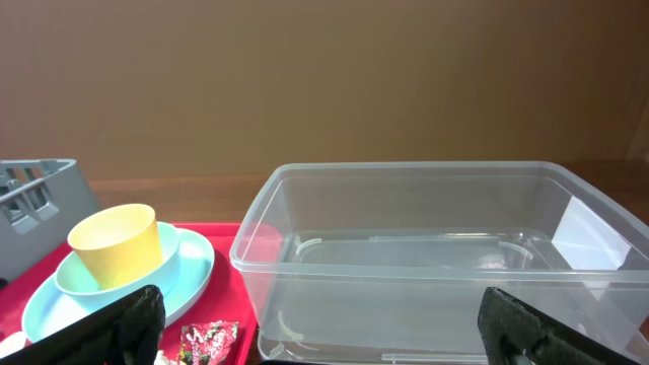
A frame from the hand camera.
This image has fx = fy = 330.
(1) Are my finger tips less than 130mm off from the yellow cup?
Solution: No.
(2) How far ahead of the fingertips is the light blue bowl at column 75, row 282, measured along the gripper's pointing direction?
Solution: 169mm or so.
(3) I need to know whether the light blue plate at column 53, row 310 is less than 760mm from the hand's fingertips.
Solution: Yes.
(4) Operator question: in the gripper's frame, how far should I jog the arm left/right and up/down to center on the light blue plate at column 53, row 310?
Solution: Move the gripper 271mm to the left and 183mm down.
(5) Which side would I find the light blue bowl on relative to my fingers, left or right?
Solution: Left, as far as I can tell.
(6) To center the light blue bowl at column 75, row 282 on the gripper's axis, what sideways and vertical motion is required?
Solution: The in-plane displacement from the gripper axis to the light blue bowl at column 75, row 282 amounts to 236mm to the left and 146mm down.
